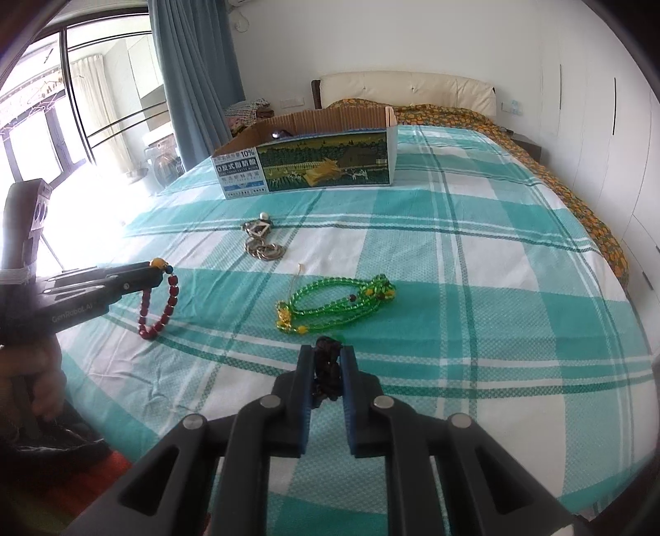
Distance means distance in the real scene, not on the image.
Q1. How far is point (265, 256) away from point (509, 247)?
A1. 25.9 centimeters

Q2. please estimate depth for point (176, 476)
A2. 4.1 centimeters

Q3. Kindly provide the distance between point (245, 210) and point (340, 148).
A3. 16.1 centimeters

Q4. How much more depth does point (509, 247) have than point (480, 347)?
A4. 6.4 centimeters

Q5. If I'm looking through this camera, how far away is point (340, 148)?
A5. 30.3 centimeters

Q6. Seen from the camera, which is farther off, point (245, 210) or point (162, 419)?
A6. point (245, 210)

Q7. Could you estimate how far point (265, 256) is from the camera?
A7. 25.4 centimeters

